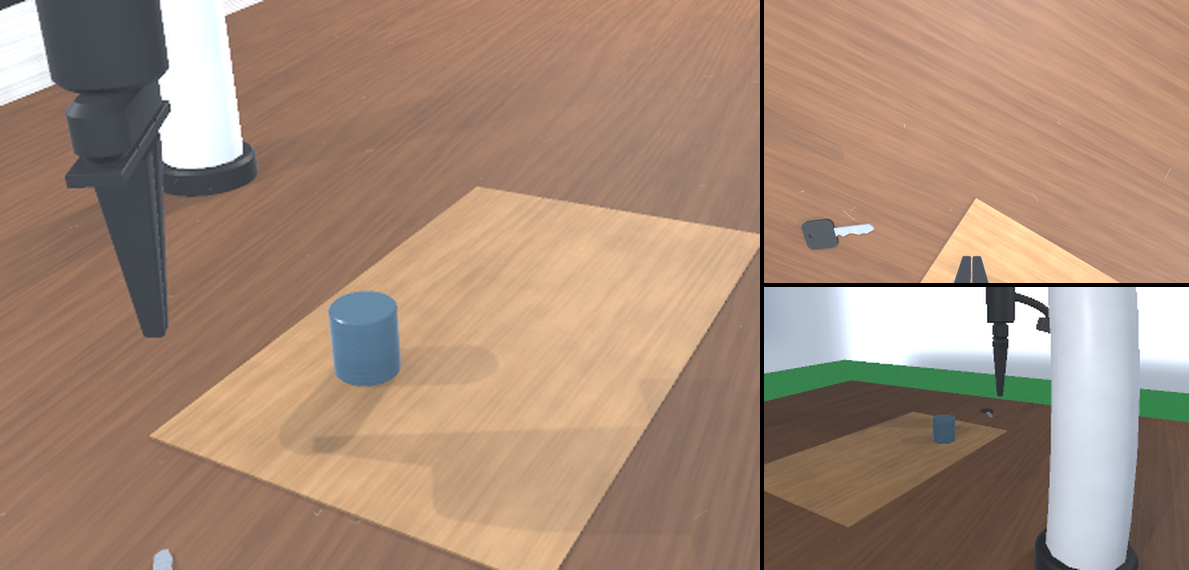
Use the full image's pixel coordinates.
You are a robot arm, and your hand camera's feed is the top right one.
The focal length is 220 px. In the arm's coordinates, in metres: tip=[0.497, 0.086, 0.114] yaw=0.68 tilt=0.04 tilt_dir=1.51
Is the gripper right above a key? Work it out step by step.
Key: at (829, 233)
Going straight down, the gripper lands at: (970, 215)
Offset right in the picture ≈ -0.121 m
Offset up in the picture ≈ -0.017 m
Picture right, in the arm's axes = (cos(yaw), sin(yaw)) = (cos(0.68), sin(0.68)) = (0.778, 0.629)
Picture up, in the arm's axes = (-sin(yaw), cos(yaw)) = (-0.629, 0.778)
Move = offset right * picture right + offset up * picture up = -0.121 * (0.778, 0.629) + (-0.017) * (-0.629, 0.778) = (-0.083, -0.089) m
New position = tip + move = (0.497, 0.086) + (-0.083, -0.089) = (0.414, -0.003) m
Length of the move = sqrt((-0.083)^2 + (-0.089)^2) = 0.122 m
Lined up (within 0.02 m)? 0.122 >= 0.02, so no
